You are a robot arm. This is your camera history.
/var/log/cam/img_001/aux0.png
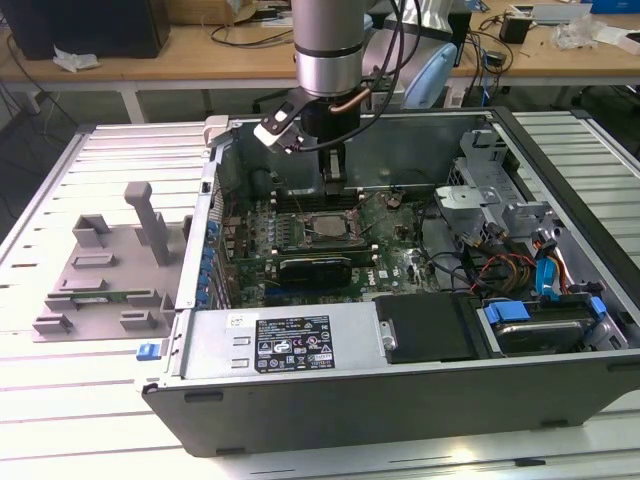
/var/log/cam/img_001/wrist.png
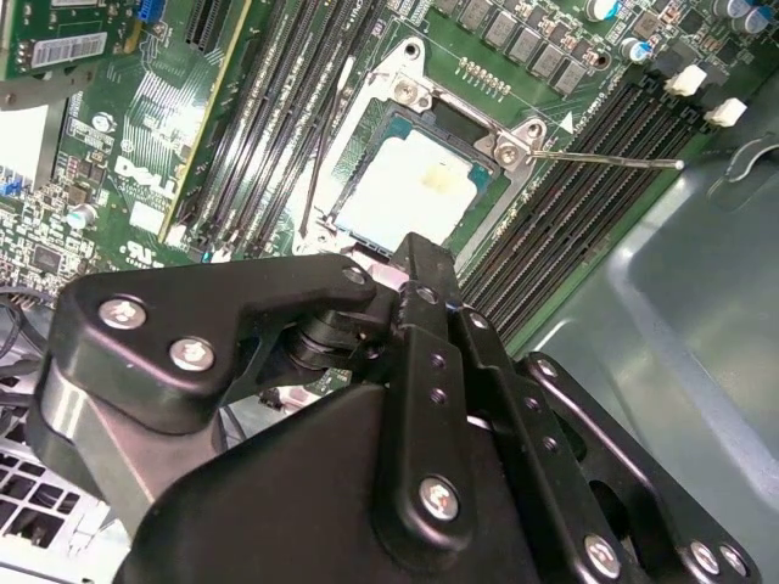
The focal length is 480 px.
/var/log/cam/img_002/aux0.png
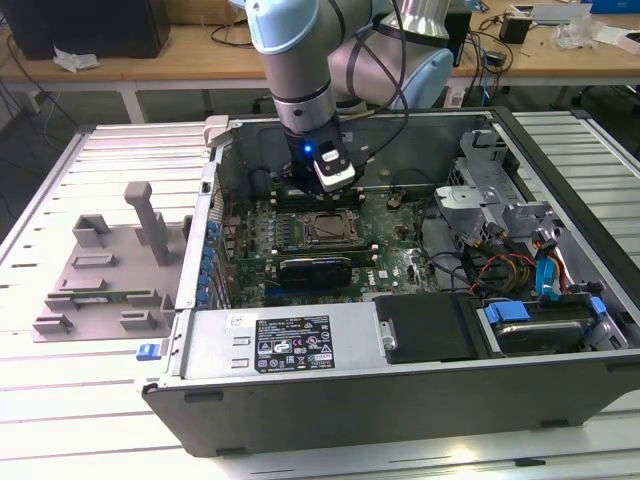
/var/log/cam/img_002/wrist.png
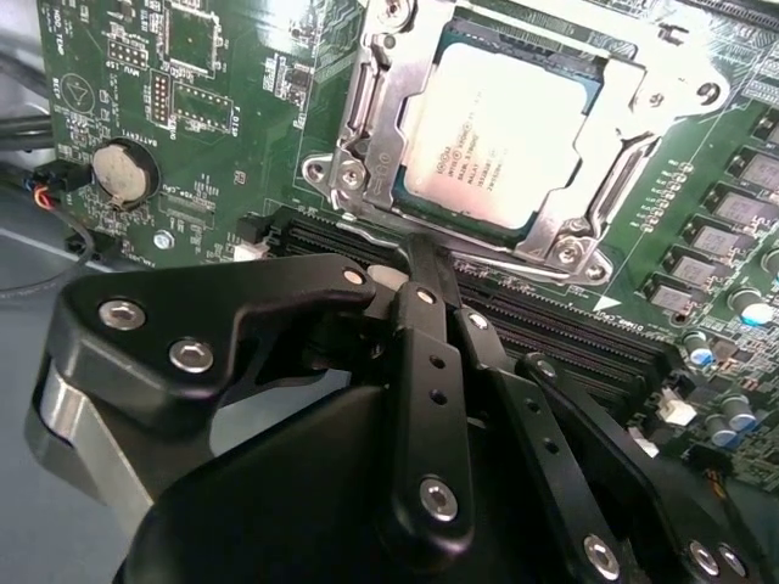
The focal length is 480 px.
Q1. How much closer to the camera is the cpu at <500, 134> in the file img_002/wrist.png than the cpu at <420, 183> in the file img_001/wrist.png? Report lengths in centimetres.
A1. 6.3

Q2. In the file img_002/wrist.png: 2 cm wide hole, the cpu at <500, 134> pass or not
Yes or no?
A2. no

